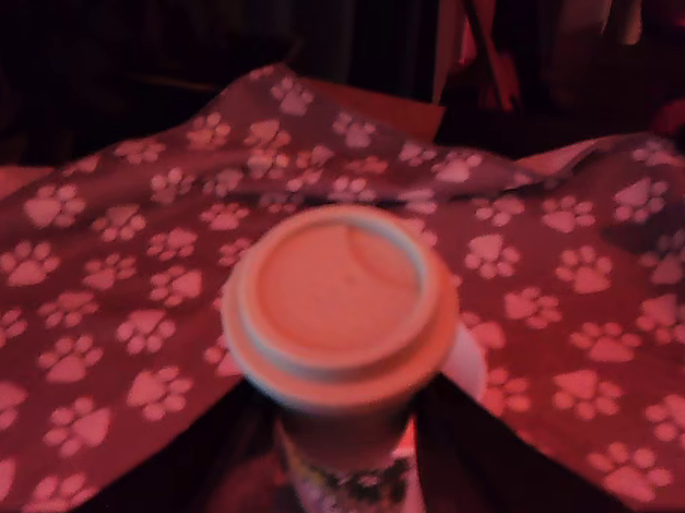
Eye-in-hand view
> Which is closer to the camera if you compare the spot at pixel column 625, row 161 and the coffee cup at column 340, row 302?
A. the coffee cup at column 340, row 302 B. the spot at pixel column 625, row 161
A
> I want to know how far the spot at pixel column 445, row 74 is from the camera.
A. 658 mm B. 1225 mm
B
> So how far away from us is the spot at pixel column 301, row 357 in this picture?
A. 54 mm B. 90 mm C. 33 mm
B
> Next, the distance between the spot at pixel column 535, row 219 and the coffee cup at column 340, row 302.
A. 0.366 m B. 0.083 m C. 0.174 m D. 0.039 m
A
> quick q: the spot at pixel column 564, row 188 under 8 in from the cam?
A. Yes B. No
B
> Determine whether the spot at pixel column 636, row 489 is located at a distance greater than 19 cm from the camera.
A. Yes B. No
A
